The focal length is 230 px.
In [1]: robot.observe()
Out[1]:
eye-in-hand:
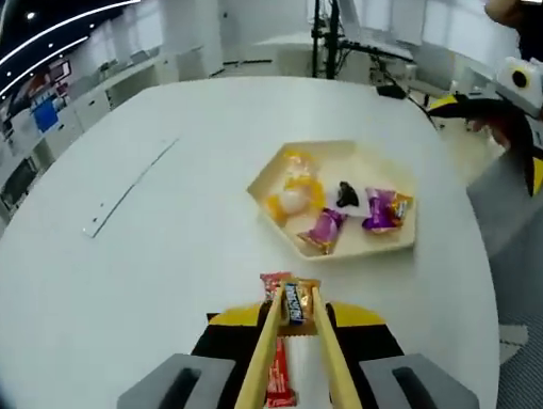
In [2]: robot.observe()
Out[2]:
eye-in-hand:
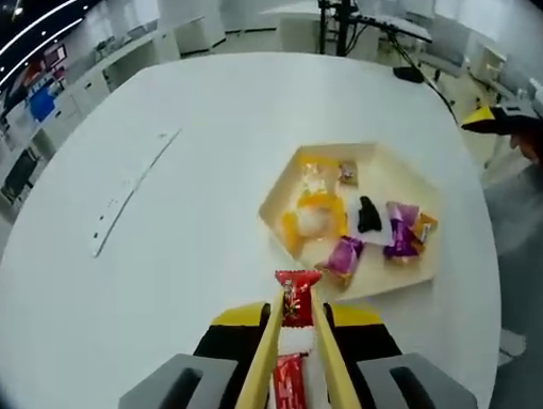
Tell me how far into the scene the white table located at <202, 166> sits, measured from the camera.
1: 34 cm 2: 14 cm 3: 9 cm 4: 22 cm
1
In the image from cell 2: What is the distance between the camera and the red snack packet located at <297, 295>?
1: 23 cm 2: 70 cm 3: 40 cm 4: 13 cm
4
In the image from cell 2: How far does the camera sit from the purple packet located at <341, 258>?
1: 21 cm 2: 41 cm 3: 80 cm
1
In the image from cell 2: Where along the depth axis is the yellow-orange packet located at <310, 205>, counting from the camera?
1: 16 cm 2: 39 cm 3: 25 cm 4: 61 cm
3
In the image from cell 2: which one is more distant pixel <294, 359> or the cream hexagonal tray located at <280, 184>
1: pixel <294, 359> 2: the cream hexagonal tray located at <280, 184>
2
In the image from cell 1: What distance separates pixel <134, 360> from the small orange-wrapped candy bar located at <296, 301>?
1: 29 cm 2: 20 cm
2
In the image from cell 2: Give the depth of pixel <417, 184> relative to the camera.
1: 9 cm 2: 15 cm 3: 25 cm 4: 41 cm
3
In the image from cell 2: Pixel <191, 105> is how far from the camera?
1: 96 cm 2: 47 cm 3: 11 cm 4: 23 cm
2
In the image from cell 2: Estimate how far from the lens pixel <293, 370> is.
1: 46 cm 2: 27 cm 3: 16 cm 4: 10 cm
3
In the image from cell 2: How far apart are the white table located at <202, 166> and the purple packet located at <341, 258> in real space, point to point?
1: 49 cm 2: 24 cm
2
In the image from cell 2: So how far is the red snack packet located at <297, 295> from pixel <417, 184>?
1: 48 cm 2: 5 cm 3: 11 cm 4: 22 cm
4
